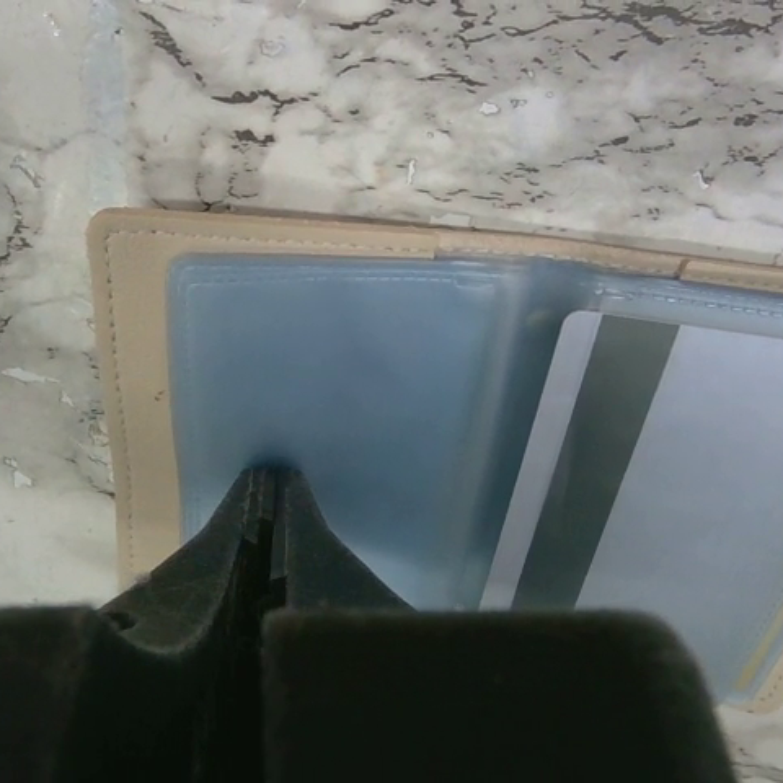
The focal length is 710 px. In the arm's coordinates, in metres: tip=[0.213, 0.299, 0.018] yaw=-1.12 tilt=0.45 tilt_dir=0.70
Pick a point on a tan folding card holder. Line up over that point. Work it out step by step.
Tan folding card holder: at (142, 240)
Spot straight below the gripper: (281, 471)
Offset right in the picture ≈ -0.024 m
Offset up in the picture ≈ 0.052 m
Picture right, in the arm's axes = (cos(yaw), sin(yaw)) = (cos(-1.12), sin(-1.12)) = (0.436, -0.900)
Picture up, in the arm's axes = (-sin(yaw), cos(yaw)) = (0.900, 0.436)
Move = offset right × picture right + offset up × picture up = -0.024 × (0.436, -0.900) + 0.052 × (0.900, 0.436) = (0.036, 0.044) m
New position = tip + move = (0.213, 0.299) + (0.036, 0.044) = (0.249, 0.343) m
Length of the move = √(0.036² + 0.044²) = 0.057 m
Lined up to begin with (within 0.02 m)? 0.057 ≥ 0.02, so no
